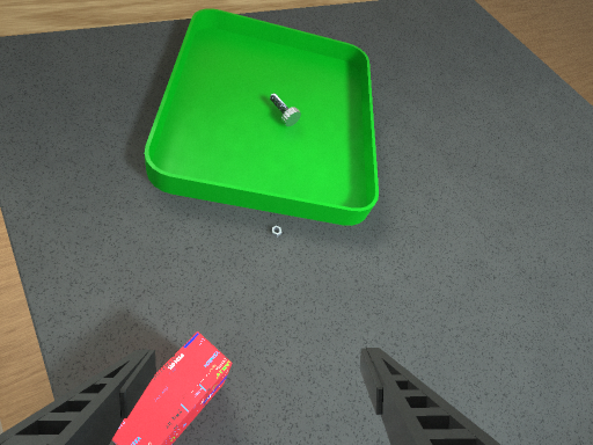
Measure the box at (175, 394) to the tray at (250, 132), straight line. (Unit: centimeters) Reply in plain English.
The tray at (250, 132) lies at a distance from the box at (175, 394) of about 31.9cm.

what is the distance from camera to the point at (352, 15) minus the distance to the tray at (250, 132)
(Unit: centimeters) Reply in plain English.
Relative to the camera, the point at (352, 15) is deeper than the tray at (250, 132) by 20.5cm.

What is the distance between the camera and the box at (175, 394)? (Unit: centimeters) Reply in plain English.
The estimated depth of the box at (175, 394) from the camera is 25.3cm.

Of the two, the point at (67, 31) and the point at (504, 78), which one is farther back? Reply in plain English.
Between the point at (504, 78) and the point at (67, 31), the one that lies farther from the camera is the point at (504, 78).

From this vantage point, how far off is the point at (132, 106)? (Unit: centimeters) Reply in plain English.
In this image, the depth of the point at (132, 106) is roughly 47.0cm.

